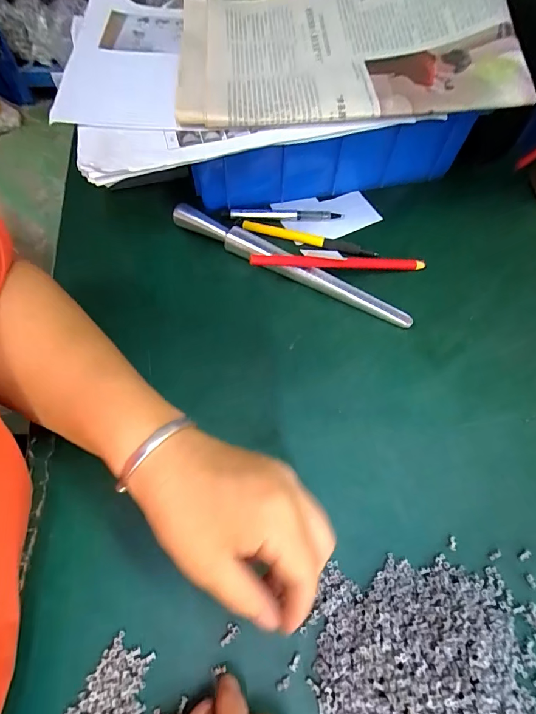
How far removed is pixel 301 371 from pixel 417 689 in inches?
8.18

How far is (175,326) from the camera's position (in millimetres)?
344

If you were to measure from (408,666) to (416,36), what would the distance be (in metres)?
0.459

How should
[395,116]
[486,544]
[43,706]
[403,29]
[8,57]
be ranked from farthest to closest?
1. [8,57]
2. [403,29]
3. [395,116]
4. [486,544]
5. [43,706]

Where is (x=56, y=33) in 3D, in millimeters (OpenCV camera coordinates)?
(-1115, -1708, 2002)

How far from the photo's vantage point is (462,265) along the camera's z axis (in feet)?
1.191

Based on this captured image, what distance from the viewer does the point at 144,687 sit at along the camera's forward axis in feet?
0.718

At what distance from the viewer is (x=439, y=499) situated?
0.885 feet

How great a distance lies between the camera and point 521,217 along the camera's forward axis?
1.277 feet

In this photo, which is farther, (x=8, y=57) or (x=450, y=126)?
(x=8, y=57)

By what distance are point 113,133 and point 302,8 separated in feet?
0.687

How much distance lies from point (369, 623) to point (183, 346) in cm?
24.1

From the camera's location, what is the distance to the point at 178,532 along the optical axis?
0.185 metres

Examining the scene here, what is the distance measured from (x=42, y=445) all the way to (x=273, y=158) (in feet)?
1.013

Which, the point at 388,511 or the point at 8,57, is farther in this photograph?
the point at 8,57

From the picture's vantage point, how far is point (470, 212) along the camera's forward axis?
398 mm

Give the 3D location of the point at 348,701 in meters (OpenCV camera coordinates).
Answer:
(0.045, 0.195, 0.214)

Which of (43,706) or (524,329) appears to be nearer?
(43,706)

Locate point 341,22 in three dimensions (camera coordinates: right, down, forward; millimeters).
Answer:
(64, -288, 327)

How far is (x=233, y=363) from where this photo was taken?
320mm

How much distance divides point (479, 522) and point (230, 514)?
7.44 inches

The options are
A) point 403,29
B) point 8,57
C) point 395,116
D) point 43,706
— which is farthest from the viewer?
point 8,57

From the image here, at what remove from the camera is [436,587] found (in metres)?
0.240
